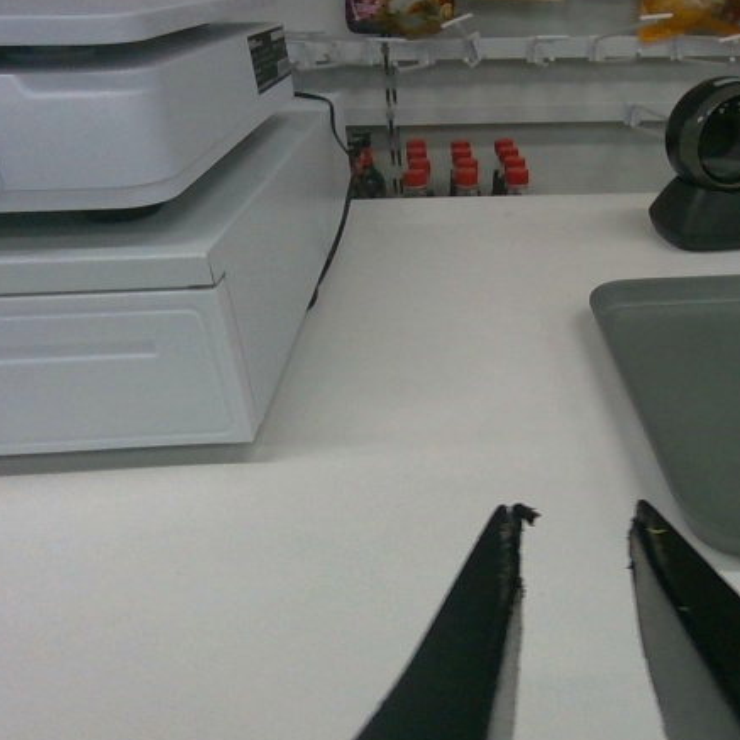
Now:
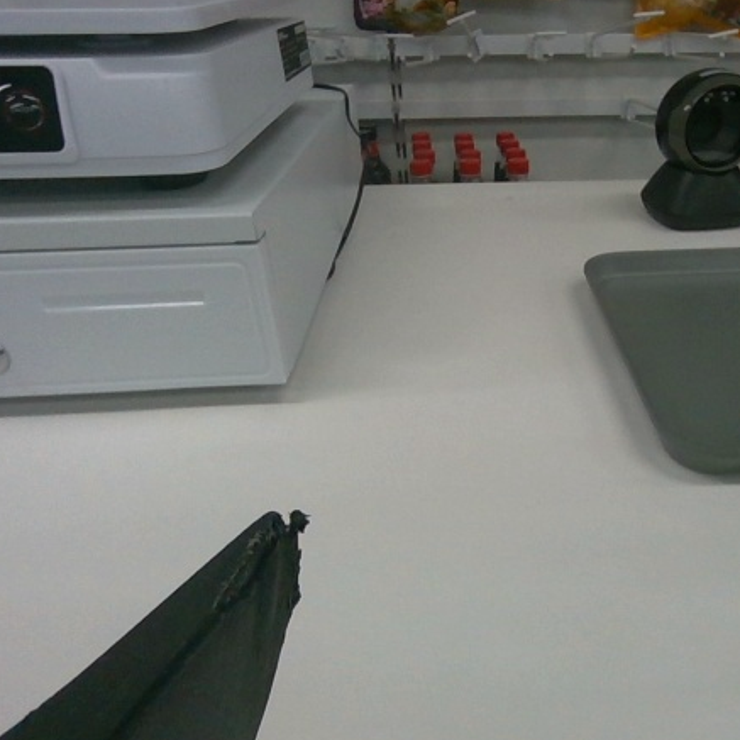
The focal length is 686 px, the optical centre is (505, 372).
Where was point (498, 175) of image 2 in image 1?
[497, 185]
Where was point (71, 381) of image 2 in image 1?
[4, 443]
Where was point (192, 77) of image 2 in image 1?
[133, 96]
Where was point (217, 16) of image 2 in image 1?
[167, 23]
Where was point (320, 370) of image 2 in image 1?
[295, 420]
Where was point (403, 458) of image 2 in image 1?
[384, 534]
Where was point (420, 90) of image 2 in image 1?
[415, 95]
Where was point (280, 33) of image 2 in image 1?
[251, 40]
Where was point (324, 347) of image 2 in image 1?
[300, 392]
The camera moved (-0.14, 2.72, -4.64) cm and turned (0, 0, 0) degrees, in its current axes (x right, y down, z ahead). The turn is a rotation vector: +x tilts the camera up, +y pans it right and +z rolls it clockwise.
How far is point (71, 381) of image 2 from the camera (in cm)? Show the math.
In image 1: (4, 443)
Lens distortion: small
With the camera's turn undone = (4, 443) rotated by (0, 0, 0) degrees = (4, 443)
Shift in x = 4 - 71 = -67 px
Pixels from centre = 4 - 505 = -501 px
Depth = (focal length * move right - pixels from centre * move ahead) / shift = (686 * (-0.14) - (-501) * (-4.64)) / (-67) = (-96.04 - 2324.64) / (-67) = -2420.68 / (-67) = 36.1 cm
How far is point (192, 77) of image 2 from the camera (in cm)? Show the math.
In image 1: (133, 96)
Lens distortion: small
With the camera's turn undone = (133, 96) rotated by (0, 0, 0) degrees = (133, 96)
Shift in x = 133 - 192 = -59 px
Pixels from centre = 133 - 505 = -372 px
Depth = (focal length * move right - pixels from centre * move ahead) / shift = (686 * (-0.14) - (-372) * (-4.64)) / (-59) = (-96.04 - 1726.08) / (-59) = -1822.12 / (-59) = 30.9 cm
